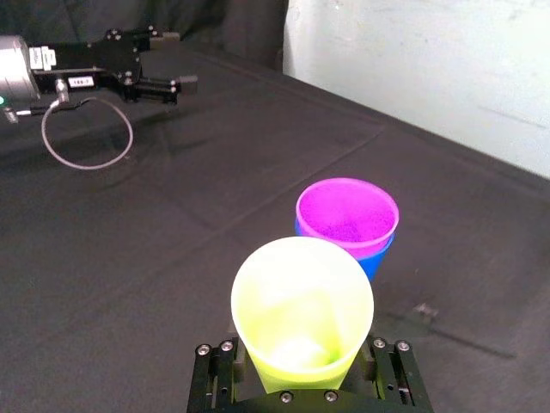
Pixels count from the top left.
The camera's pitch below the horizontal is 41°.
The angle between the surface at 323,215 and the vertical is 12°.
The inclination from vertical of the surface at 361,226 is 10°.
